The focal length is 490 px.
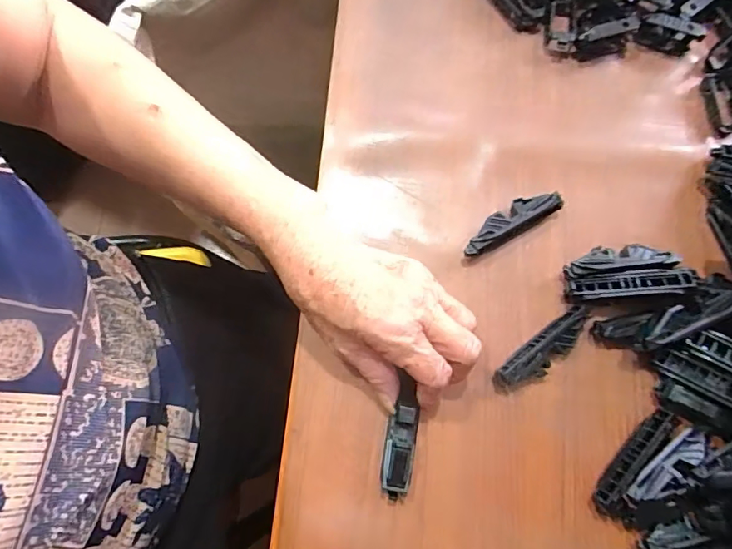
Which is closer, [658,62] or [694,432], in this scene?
[694,432]

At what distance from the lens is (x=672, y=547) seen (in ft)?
0.97

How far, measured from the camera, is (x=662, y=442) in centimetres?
31.3

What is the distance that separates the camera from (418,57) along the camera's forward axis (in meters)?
0.40

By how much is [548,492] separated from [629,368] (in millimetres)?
102

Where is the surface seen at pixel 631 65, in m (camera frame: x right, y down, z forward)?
(0.218, -0.172, 0.402)

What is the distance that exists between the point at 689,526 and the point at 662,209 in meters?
0.22

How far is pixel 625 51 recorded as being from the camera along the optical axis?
40.3 centimetres

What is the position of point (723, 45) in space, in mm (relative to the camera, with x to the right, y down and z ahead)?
(284, -182, 390)

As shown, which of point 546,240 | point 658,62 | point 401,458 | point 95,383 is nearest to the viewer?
point 95,383

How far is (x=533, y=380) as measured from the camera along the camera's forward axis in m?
0.34

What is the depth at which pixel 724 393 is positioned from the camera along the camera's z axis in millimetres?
314

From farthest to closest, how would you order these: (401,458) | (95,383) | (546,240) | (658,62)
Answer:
(658,62) → (546,240) → (401,458) → (95,383)

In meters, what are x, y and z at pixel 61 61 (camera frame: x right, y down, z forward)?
(-0.175, -0.122, 0.282)

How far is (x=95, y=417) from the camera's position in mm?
277

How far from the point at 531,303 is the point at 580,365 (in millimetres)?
53

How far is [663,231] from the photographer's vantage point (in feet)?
1.21

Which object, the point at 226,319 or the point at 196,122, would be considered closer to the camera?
the point at 196,122

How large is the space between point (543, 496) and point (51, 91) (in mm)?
394

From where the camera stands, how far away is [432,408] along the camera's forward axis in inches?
12.94

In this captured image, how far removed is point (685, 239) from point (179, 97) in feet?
1.22

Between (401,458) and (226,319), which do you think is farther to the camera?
(226,319)

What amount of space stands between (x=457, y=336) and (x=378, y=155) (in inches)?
6.32
